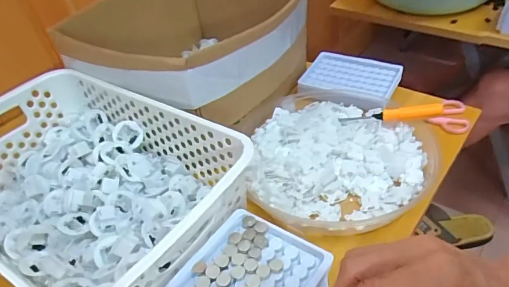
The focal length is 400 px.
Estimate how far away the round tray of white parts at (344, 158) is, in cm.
48.4
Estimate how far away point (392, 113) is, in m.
0.489
